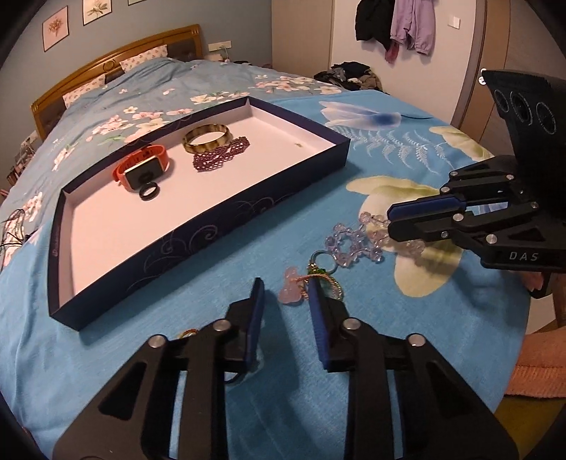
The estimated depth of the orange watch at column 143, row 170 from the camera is 18 centimetres.
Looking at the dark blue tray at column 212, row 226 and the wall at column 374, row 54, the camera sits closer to the dark blue tray.
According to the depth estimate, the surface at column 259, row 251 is 15 centimetres from the camera.
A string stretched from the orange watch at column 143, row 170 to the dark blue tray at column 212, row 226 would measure 12 centimetres.
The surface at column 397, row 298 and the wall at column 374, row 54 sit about 184 centimetres from each other.
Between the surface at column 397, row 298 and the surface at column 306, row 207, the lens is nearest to the surface at column 397, row 298.
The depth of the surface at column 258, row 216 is 17 centimetres.
